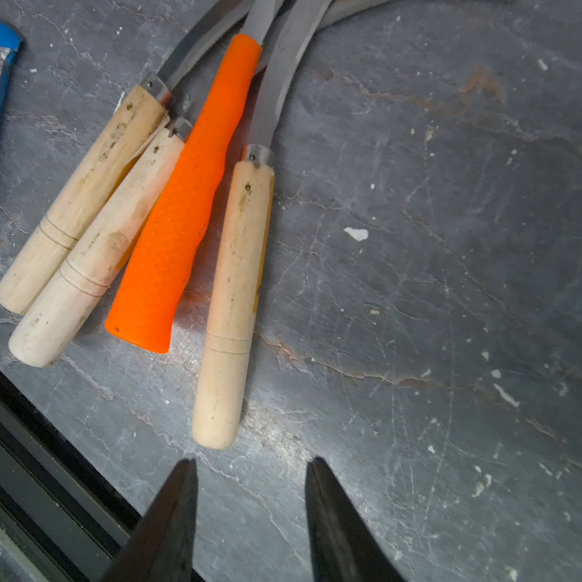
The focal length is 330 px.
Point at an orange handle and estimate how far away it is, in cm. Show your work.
Position in the image: (139, 320)
Opposite edges: (134, 344), (227, 49)
Size in the image = sqrt((227 - 134)^2 + (344 - 49)^2) = 309 px
Physical size ≈ 13.7 cm
Depth = focal length * physical size / size in the image = 330 * 13.7 / 309 = 14.6 cm
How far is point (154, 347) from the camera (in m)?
0.149
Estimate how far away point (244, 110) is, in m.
0.170
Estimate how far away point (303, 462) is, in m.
0.169
